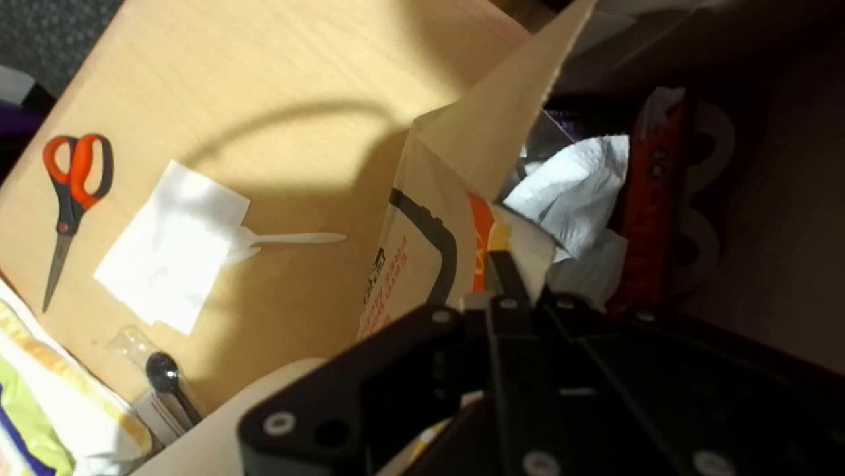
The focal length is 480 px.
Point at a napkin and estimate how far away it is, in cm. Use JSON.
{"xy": [175, 245], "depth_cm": 53.8}
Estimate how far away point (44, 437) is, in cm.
51.1
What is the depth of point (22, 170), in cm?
55.5
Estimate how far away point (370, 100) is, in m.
0.50
